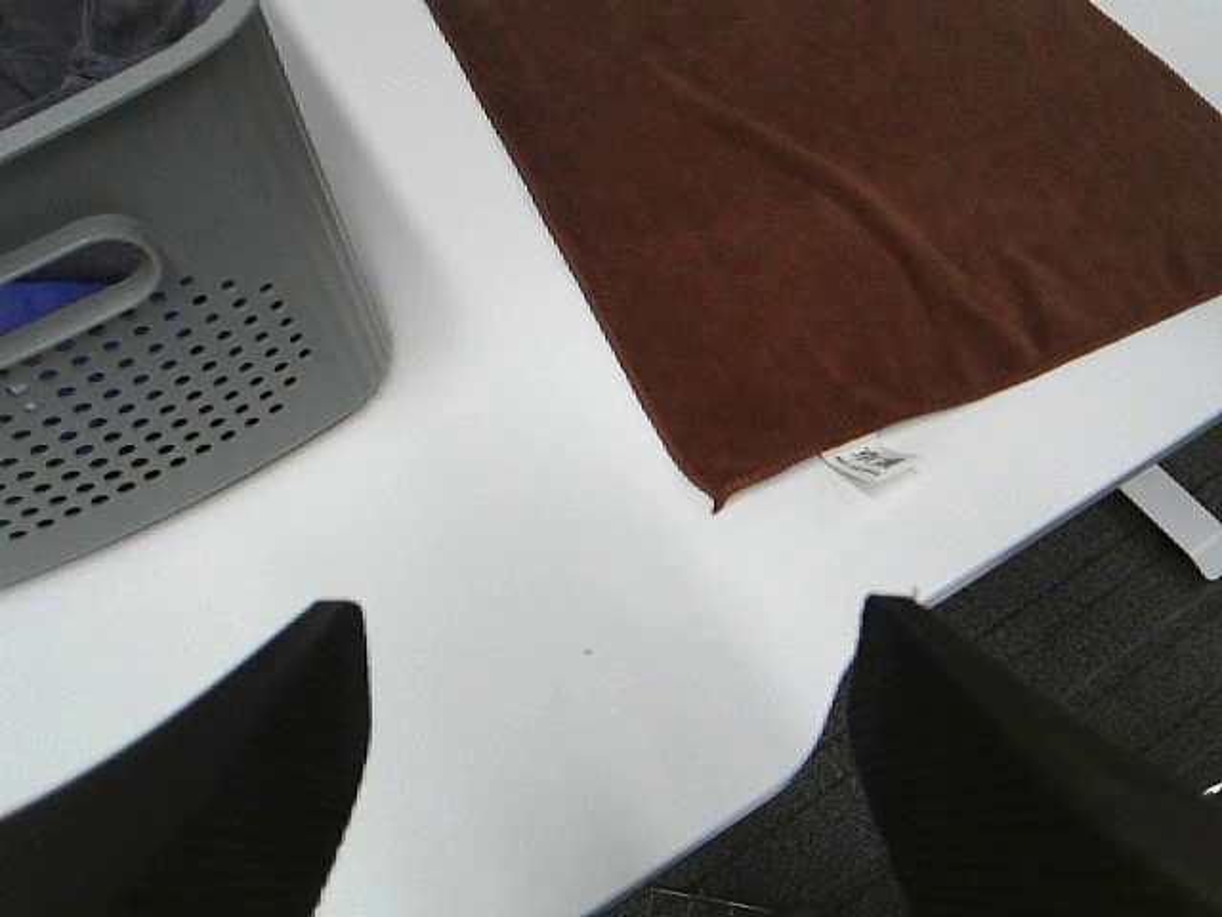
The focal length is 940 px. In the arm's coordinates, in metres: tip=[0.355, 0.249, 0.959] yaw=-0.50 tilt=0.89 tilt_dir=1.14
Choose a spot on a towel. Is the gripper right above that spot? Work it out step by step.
Towel: at (860, 213)
Going straight down, the gripper lands at: (651, 851)
Error right in the picture: about 0.109 m
Error up in the picture: about 0.283 m
Picture right, in the arm's axes = (cos(yaw), sin(yaw)) = (cos(-0.50), sin(-0.50)) = (0.878, -0.479)
Picture up, in the arm's axes = (-sin(yaw), cos(yaw)) = (0.479, 0.878)
Move = error right * picture right + error up * picture up = 0.109 * (0.878, -0.479) + 0.283 * (0.479, 0.878) = (0.231, 0.196) m
Target = tip + move = (0.355, 0.249) + (0.231, 0.196) = (0.586, 0.445) m
Length of the move = sqrt(0.231^2 + 0.196^2) = 0.303 m
Lined up (within 0.02 m)? 0.303 >= 0.02, so no
